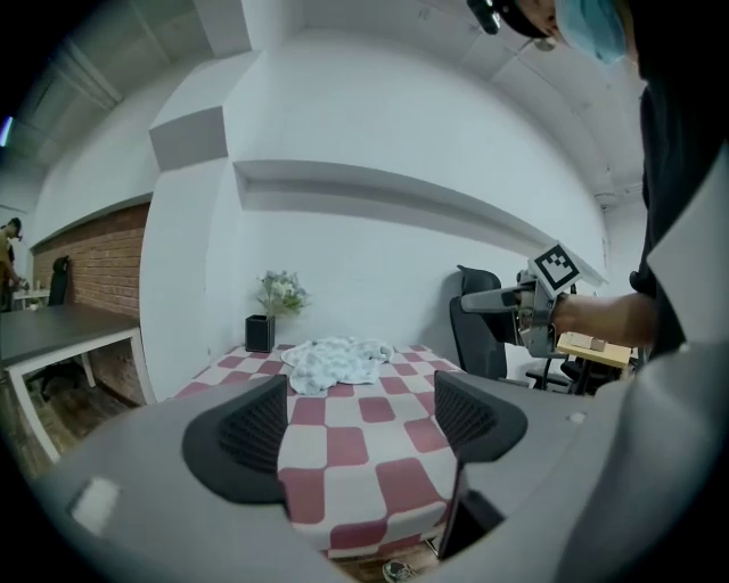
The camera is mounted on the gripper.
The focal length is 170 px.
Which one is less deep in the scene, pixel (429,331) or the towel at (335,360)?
the towel at (335,360)
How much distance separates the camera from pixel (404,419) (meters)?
0.296 meters
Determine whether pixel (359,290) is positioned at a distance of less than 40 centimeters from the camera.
nope
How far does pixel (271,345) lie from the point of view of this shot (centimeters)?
57.9 centimeters
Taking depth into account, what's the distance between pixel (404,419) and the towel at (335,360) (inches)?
9.8 inches
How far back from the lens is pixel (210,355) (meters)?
0.486 meters
